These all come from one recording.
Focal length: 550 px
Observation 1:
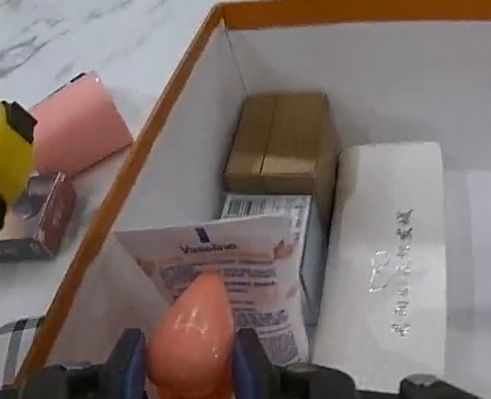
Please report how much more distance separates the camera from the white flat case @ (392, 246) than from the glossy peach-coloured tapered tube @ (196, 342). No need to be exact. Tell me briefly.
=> Something like 11 cm.
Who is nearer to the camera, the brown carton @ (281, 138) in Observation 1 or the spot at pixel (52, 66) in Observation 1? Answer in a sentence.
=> The nearer one is the brown carton @ (281, 138) in Observation 1.
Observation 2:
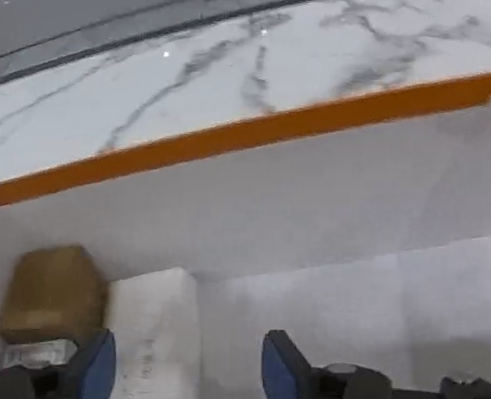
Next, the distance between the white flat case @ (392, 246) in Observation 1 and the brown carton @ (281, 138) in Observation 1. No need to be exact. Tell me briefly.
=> Roughly 7 cm in a straight line.
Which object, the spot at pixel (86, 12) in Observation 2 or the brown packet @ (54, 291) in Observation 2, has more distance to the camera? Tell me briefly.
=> The spot at pixel (86, 12) in Observation 2.
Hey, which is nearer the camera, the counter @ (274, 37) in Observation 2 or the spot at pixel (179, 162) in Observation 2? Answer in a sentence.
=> The spot at pixel (179, 162) in Observation 2 sits closer.
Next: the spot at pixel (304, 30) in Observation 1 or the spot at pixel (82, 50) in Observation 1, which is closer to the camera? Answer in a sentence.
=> That would be the spot at pixel (304, 30) in Observation 1.
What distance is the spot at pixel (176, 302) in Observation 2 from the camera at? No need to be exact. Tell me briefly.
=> Depth: 30 cm.
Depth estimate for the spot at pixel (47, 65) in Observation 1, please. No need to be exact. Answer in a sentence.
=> I'd estimate 52 cm.
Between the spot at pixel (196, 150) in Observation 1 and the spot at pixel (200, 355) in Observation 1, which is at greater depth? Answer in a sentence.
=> The spot at pixel (196, 150) in Observation 1 is the farther one.
